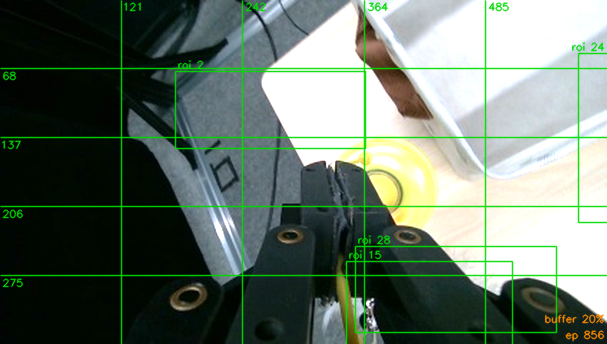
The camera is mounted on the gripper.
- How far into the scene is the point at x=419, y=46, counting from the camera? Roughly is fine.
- 43 cm
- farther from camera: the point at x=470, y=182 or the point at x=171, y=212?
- The point at x=171, y=212
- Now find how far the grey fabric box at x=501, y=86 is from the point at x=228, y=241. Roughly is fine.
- 119 cm
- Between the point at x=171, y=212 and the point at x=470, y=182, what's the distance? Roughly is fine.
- 116 cm
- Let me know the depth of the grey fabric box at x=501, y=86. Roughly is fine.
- 39 cm
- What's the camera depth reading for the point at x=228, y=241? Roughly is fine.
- 135 cm
